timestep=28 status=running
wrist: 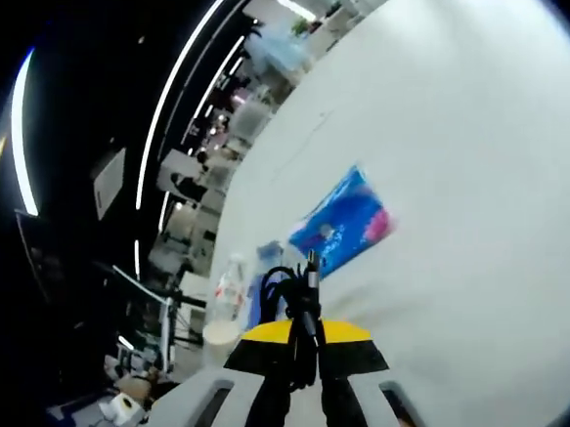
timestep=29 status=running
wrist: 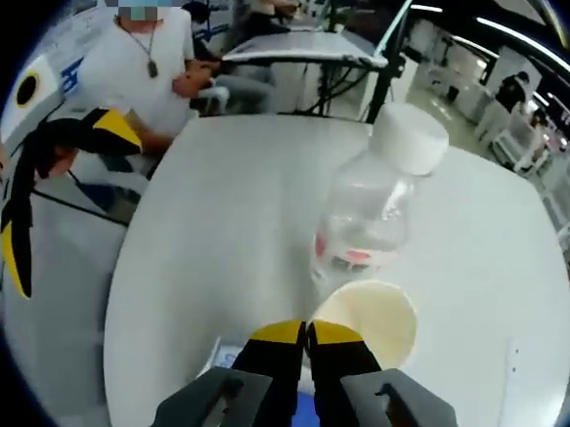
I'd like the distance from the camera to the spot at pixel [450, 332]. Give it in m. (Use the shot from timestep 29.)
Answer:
0.16 m
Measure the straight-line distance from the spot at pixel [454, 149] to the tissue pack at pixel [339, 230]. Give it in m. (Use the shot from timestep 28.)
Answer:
0.16 m
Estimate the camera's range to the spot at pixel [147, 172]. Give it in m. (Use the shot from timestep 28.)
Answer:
4.43 m
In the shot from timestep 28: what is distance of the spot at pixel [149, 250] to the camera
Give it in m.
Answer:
4.71 m
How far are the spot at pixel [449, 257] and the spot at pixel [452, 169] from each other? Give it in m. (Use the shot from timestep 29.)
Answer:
0.22 m
